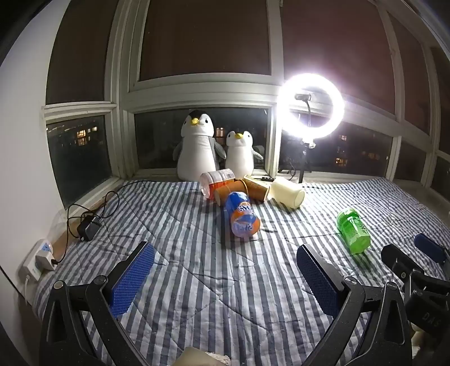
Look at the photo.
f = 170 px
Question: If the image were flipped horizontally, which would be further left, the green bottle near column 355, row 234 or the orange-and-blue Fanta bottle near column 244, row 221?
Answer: the green bottle

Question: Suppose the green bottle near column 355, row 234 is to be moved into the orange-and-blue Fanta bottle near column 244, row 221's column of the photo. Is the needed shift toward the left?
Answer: yes

